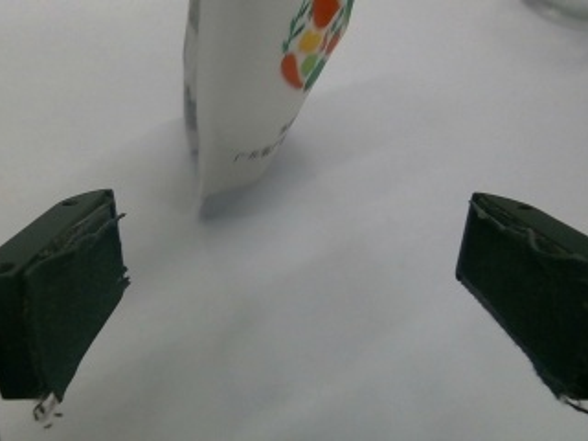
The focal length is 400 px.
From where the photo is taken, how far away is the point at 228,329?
0.485 ft

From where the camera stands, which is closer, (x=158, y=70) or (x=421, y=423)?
(x=421, y=423)

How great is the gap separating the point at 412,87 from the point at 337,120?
6.2cm

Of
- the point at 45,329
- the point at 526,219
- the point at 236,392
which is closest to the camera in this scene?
the point at 45,329

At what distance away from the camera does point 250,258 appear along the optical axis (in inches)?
6.51

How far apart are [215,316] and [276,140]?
7.7 centimetres

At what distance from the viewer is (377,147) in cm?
21.4

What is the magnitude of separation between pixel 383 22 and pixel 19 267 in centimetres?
28.8

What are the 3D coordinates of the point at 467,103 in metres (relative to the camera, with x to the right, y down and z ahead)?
(0.104, -0.071, 0.249)

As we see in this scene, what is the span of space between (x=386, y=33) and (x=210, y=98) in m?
0.196

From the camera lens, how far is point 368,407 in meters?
0.142

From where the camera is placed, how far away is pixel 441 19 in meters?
0.301

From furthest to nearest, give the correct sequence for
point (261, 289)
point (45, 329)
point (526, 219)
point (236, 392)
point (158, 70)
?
point (158, 70) > point (261, 289) > point (236, 392) > point (526, 219) > point (45, 329)

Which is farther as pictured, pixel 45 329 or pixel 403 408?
pixel 403 408

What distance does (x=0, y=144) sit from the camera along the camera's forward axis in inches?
6.81

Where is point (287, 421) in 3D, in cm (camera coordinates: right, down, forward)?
(-0.2, 6.8, 13.5)

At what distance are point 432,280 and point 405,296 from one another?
0.016m

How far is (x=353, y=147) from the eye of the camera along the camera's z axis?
8.31 inches

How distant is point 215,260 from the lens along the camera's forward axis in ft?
0.532

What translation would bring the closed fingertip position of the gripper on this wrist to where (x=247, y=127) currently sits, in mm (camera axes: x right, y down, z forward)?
(-19, -37, 36)

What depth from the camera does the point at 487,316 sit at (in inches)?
6.70

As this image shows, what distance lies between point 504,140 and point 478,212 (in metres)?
0.168

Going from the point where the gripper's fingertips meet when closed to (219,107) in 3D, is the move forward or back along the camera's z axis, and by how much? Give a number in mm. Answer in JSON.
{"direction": "forward", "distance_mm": 19}

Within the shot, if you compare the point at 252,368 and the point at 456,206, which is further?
the point at 456,206

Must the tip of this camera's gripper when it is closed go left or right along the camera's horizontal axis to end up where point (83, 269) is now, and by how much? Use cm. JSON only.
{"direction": "left", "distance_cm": 4.3}

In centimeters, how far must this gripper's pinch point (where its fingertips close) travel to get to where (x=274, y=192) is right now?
7.6

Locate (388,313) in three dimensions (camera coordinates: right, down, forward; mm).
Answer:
(37, 37, 163)
